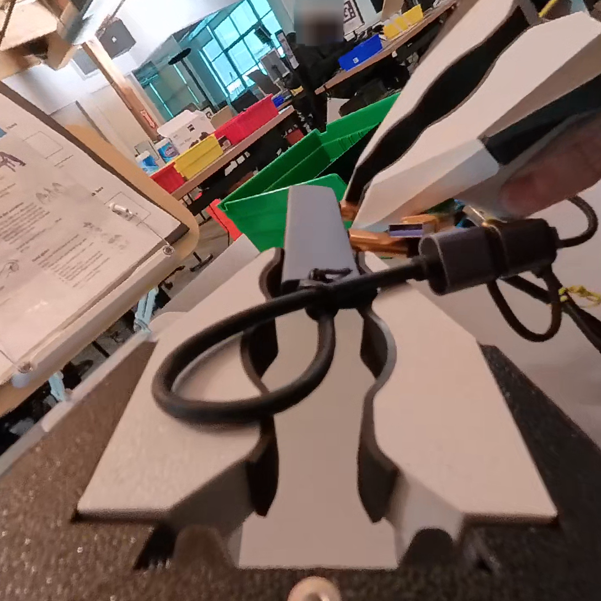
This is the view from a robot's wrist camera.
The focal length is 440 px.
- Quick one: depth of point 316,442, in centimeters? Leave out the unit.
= 28.7
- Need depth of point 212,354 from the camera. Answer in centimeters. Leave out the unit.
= 9.4
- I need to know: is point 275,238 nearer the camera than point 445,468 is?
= Nope.
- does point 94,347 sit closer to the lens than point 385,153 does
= Nope.
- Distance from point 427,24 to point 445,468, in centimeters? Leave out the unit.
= 389.2
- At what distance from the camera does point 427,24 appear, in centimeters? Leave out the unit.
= 324.3
